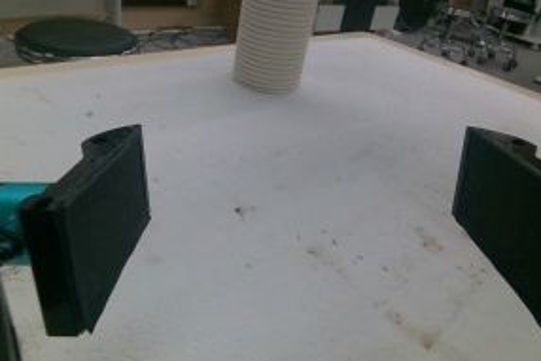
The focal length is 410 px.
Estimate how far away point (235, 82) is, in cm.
42.4
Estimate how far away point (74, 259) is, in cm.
6.2
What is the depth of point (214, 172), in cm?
27.7
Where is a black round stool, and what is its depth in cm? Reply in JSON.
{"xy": [57, 38], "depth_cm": 107.4}
